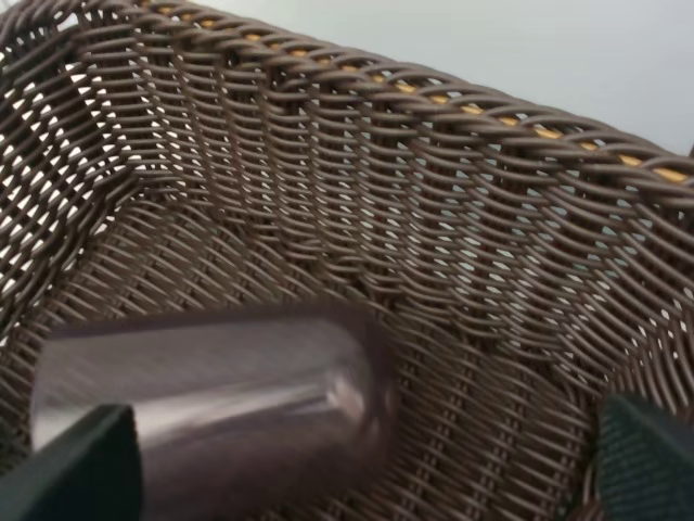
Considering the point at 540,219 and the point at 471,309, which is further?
the point at 471,309

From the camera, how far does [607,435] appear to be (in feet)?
0.387

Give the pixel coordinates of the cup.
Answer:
(217, 402)

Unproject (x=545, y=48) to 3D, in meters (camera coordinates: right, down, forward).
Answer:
(0.103, -0.111, 0.339)

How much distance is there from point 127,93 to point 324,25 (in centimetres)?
12.8

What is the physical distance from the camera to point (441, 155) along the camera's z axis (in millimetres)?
217

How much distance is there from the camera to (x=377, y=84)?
0.211 meters

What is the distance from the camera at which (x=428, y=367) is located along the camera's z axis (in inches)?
10.48

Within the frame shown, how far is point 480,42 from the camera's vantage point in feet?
1.133

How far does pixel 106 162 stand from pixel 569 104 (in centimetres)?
22.4

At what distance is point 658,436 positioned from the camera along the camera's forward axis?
0.099 metres

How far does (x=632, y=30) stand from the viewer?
337mm

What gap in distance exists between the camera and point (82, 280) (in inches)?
11.84

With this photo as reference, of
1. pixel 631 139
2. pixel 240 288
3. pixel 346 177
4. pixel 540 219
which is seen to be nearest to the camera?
pixel 631 139

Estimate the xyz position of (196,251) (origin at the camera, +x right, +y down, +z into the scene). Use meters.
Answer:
(-0.070, -0.007, 0.306)

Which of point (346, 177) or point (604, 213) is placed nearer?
point (604, 213)

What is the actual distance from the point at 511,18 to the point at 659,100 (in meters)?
0.089

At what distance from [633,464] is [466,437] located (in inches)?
5.77
